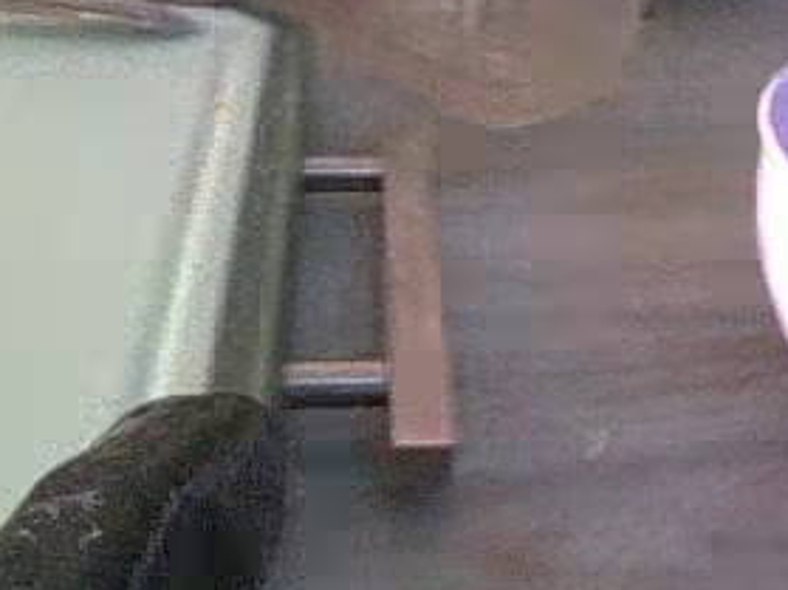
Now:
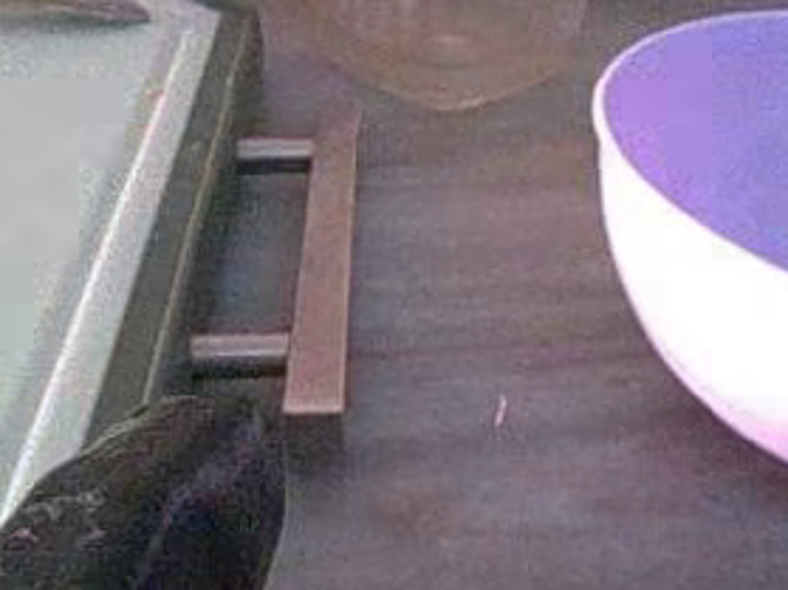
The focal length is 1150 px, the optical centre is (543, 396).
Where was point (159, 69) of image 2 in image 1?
[217, 83]
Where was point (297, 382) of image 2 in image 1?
[404, 414]
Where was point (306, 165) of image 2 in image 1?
[374, 183]
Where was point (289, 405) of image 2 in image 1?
[398, 438]
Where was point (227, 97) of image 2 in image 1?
[290, 112]
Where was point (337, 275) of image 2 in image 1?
[422, 300]
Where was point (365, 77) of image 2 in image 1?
[415, 94]
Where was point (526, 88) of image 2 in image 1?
[578, 109]
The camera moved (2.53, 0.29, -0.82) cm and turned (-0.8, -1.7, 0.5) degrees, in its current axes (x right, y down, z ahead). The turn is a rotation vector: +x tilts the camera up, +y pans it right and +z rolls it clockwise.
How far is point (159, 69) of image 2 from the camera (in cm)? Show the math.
Match in image 1: (217, 83)
Lens distortion: small
Corrected for the turn = (217, 83) rotated by (0.8, 1.7, -0.5) degrees = (250, 71)
Disparity in x = 250 - 159 = 91 px
Pixels from centre = 250 - 543 = -293 px
Depth = (focal length * move right - pixels from centre * move ahead) / disparity = (1150 * 2.53 - (-293) * (-0.82)) / 91 = (2909.5 - 240.26) / 91 = 2669.24 / 91 = 29.3 cm
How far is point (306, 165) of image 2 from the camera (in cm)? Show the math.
Match in image 1: (374, 183)
Lens distortion: small
Corrected for the turn = (374, 183) rotated by (0.8, 1.7, -0.5) degrees = (406, 169)
Disparity in x = 406 - 306 = 100 px
Pixels from centre = 406 - 543 = -137 px
Depth = (focal length * move right - pixels from centre * move ahead) / disparity = (1150 * 2.53 - (-137) * (-0.82)) / 100 = (2909.5 - 112.34) / 100 = 2797.16 / 100 = 28.0 cm
